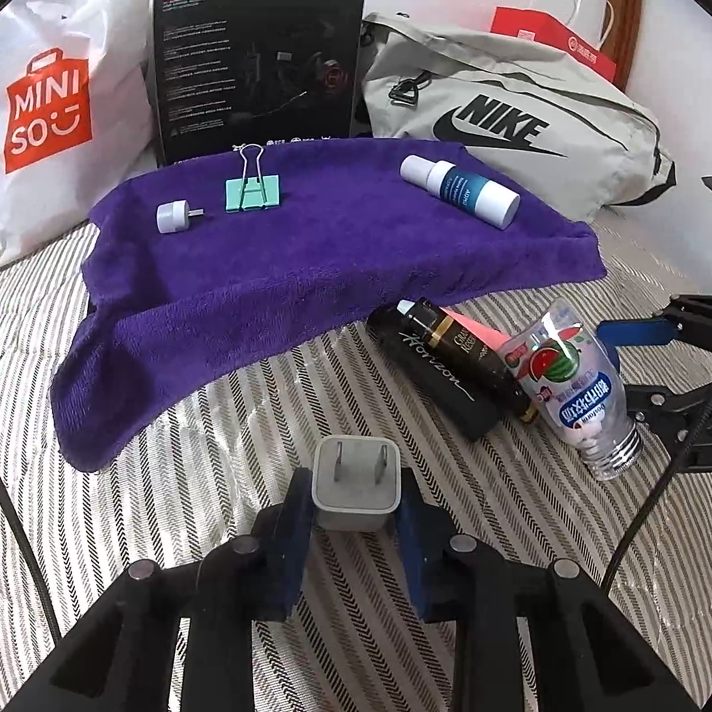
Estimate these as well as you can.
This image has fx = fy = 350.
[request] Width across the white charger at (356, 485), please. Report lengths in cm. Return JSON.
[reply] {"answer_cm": 2.7}
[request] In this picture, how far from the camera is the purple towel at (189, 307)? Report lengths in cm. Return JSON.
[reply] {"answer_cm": 12.6}
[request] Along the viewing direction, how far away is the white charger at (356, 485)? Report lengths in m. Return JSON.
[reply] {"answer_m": 0.103}
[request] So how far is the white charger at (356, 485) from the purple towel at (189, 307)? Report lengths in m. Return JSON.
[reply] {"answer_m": 0.094}
